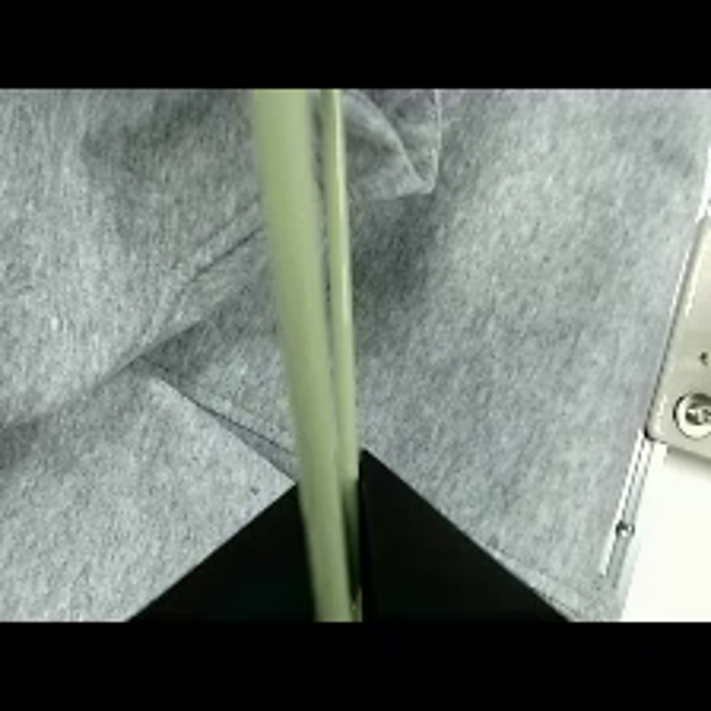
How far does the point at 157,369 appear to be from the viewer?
10.91 inches

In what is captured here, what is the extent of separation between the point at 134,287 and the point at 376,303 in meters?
0.10

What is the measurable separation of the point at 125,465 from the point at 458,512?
0.379 ft

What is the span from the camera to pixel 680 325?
315 mm

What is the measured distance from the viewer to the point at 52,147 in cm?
22.6

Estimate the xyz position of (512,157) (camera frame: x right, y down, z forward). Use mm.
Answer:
(71, -83, 300)

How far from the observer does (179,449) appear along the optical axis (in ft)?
0.83

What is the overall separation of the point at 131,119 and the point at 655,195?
19.6cm

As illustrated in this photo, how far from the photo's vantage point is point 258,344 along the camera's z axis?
28.8 centimetres

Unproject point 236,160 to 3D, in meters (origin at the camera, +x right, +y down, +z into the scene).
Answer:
(-0.031, -0.067, 0.246)

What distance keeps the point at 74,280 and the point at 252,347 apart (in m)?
0.08

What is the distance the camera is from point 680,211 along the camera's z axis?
0.963 feet

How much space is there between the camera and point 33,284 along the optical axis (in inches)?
8.54

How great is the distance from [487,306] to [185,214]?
11.8cm

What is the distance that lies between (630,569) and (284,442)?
6.24 inches

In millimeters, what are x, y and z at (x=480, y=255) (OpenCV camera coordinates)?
(57, -43, 294)

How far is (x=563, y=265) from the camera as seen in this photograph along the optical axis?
29.0 centimetres

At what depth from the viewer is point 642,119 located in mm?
302
